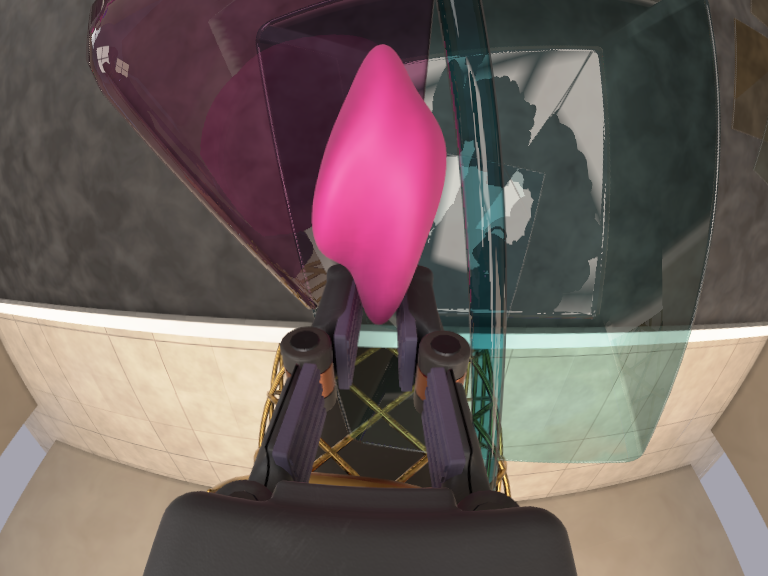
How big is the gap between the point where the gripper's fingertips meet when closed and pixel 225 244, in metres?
0.30

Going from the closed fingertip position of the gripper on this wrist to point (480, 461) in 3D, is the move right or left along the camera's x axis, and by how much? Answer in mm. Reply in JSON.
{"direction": "right", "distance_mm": 25}

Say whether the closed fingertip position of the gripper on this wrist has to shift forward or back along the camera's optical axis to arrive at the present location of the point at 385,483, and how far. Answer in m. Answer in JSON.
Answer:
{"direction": "forward", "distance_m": 0.178}

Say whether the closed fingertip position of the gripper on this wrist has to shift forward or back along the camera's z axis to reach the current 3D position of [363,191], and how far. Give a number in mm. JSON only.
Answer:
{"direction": "back", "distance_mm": 62}

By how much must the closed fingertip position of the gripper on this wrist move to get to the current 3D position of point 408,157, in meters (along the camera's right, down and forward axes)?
(0.007, -0.036, -0.064)

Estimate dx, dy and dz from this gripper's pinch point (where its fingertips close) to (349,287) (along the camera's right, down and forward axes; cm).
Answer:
(-1.0, -0.9, -0.9)

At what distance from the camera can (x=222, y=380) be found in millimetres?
1459

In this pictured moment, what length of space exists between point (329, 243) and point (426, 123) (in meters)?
0.04

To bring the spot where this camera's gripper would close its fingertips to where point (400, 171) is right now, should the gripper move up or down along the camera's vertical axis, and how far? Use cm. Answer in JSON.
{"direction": "up", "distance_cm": 3.3}

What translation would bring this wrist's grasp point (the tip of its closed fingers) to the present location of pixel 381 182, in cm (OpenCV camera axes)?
(0.1, -3.1, -6.2)

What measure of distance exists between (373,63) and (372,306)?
0.214ft

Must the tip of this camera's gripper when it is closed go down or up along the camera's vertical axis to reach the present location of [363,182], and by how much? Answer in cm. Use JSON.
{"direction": "up", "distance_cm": 3.0}

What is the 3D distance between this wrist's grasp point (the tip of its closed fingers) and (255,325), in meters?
0.31

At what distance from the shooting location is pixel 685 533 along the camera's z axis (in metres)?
1.47

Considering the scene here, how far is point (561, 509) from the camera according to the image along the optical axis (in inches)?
73.35

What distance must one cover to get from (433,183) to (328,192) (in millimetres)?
24

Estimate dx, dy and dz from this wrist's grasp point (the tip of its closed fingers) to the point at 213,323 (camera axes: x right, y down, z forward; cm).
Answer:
(-20.4, 3.4, 27.2)

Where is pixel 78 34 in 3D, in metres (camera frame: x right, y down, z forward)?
(-0.352, -0.292, 0.240)

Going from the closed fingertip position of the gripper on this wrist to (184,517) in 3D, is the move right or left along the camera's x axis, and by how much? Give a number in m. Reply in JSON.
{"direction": "left", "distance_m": 0.030}

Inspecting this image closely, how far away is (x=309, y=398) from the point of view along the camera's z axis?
8.8 centimetres
